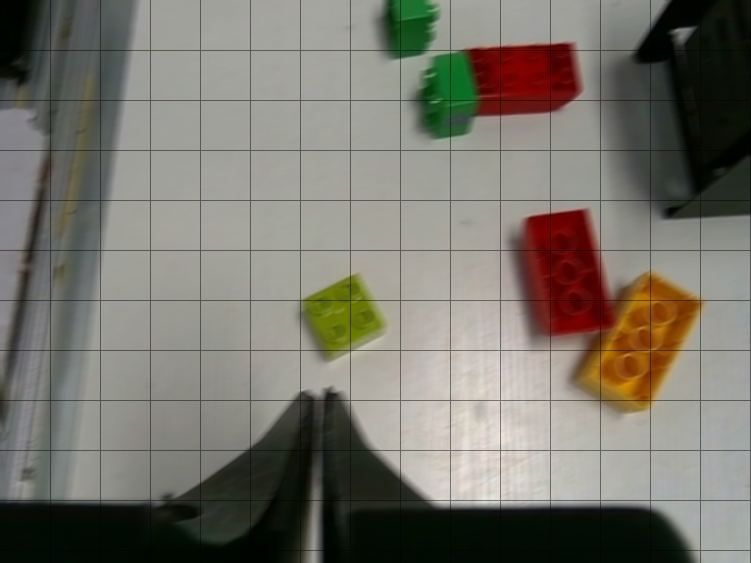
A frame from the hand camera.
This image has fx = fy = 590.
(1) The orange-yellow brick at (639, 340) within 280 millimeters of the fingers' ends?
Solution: yes
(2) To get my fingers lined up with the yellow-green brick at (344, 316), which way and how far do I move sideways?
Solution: right by 6 millimeters
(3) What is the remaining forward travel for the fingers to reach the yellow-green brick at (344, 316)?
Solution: 115 millimeters
